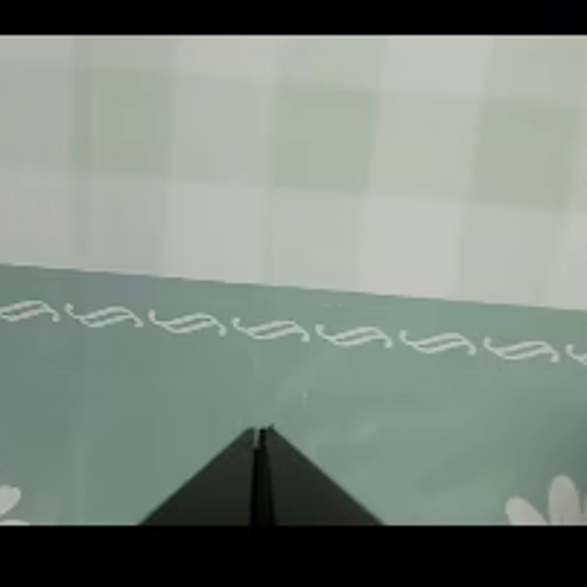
Depth to the spot at pixel (68, 305), please. Give it in m. Round it. Reply in plain English.
Answer: I'd say 0.30 metres.
Looking at this photo, what's the depth of the spot at pixel (366, 115)? Give it in m. Round it. Reply in plain English.
Answer: 0.29 metres.
Distance of the spot at pixel (185, 325) from the lens? Give it in m. Round it. Reply in plain English.
Answer: It's roughly 0.30 metres from the lens.
Camera-to-spot at pixel (240, 395) range? Give it in m. Round it. Reply in plain English.
Answer: The depth is 0.31 metres.
Let me know the depth of the spot at pixel (200, 419). Give it in m. Round it. Reply in plain English.
Answer: 0.31 metres, roughly.
